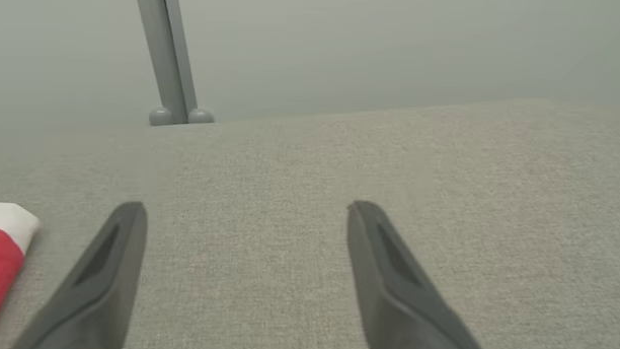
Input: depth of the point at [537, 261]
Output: 11.8 inches.
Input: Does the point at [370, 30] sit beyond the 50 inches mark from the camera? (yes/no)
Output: No.
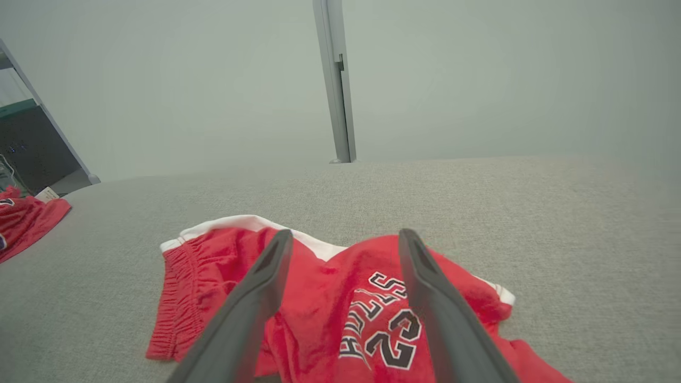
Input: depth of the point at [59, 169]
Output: 63.5 inches.
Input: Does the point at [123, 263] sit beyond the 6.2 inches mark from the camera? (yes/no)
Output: Yes.
